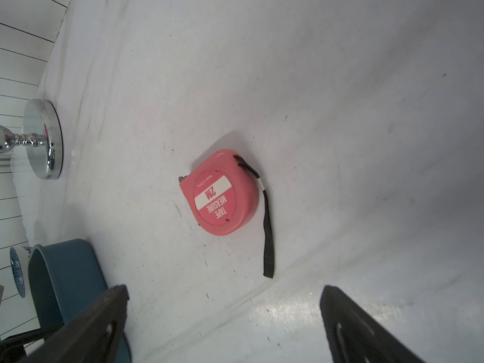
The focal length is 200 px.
The lateral move that lines the hand up with the pink tape measure is 0.006m left.
For the arm to point straight at the pink tape measure, its up/down shift in the gripper's own frame is 0.014m up.
Along the tool axis, the pink tape measure sits beyond the tool tip by 0.075m.
